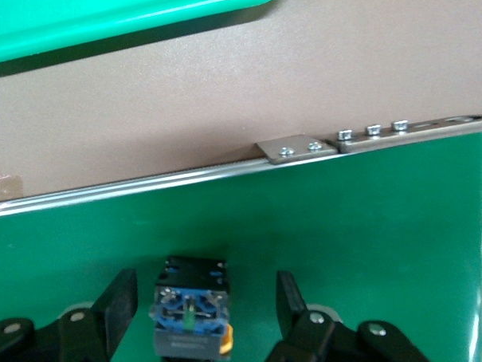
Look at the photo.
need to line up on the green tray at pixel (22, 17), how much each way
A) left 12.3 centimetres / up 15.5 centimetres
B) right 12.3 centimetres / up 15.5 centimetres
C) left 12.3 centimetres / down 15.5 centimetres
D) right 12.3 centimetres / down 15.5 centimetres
A) left 12.3 centimetres / up 15.5 centimetres
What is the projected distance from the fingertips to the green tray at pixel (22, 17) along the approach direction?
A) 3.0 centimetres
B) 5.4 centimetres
B) 5.4 centimetres
